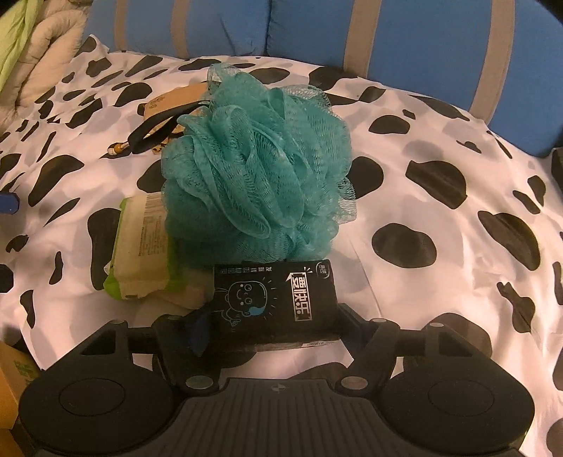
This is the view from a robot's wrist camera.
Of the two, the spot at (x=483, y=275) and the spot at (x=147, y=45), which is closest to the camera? The spot at (x=483, y=275).
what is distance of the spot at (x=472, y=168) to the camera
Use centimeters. 21.6 cm.
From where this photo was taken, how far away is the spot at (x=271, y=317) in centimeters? 12.2 cm.
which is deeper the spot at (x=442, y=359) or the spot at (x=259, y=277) The spot at (x=259, y=277).
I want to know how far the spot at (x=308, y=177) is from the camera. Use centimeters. 12.1 cm.
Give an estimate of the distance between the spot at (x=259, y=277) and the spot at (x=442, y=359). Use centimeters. 9.5 cm.
